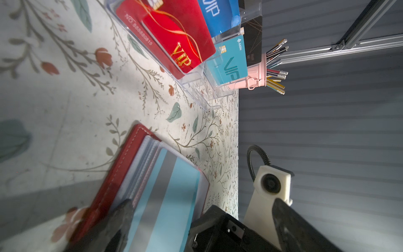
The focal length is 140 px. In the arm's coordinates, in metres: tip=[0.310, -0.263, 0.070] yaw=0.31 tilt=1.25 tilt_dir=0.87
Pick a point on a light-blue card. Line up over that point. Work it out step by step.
Light-blue card: at (170, 196)
Spot straight below the gripper: (152, 199)
Offset right in the image ≈ 0.014 m
Offset up in the image ≈ -0.002 m
Image right, in the arm's axes = (cos(yaw), sin(yaw)) = (cos(0.31), sin(0.31)) = (0.952, 0.305)
Image up, in the arm's axes = (-sin(yaw), cos(yaw)) = (-0.305, 0.952)
Move = offset right * image right + offset up * image up = 0.014 * (0.952, 0.305) + (-0.002) * (-0.305, 0.952) = (0.014, 0.002) m
Goal = tip + move = (0.310, -0.263) + (0.014, 0.002) = (0.324, -0.261) m
Distance to move = sqrt(0.014^2 + 0.002^2) = 0.014 m
Lined up to begin with (within 0.02 m)? 0.014 < 0.02, so yes
